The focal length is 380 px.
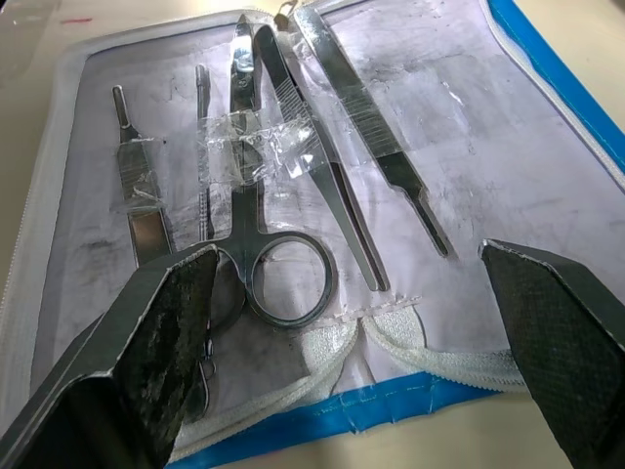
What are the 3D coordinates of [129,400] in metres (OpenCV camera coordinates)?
(-0.027, 0.025, 0.057)

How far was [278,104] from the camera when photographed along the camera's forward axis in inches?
5.13

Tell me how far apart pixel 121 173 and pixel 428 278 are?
100 millimetres

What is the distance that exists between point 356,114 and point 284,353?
0.258 ft

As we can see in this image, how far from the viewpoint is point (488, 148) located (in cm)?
11.3

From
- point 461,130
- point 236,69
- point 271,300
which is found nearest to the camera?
point 271,300

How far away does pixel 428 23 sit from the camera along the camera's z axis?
0.15 metres

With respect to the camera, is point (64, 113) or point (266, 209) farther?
point (64, 113)

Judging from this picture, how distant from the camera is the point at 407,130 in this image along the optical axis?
0.391ft

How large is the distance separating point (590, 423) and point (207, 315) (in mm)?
79

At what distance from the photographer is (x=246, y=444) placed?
80 mm

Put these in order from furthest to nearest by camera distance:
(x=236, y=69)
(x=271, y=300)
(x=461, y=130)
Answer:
(x=236, y=69) → (x=461, y=130) → (x=271, y=300)

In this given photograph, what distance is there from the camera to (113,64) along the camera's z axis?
0.16m

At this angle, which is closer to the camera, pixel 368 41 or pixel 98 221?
pixel 98 221

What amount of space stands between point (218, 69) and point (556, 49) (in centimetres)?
12.3

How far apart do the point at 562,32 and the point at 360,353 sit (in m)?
0.14

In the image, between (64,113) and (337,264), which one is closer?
(337,264)

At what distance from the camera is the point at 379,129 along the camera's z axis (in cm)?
12.0

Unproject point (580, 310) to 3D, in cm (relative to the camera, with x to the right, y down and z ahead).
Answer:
(4.6, 1.3, 6.4)

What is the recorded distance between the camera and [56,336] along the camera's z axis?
9.6 centimetres

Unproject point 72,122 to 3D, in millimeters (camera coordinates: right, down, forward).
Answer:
(-88, -41, 140)

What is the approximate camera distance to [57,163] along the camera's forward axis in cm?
12.9

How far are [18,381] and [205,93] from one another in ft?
0.34
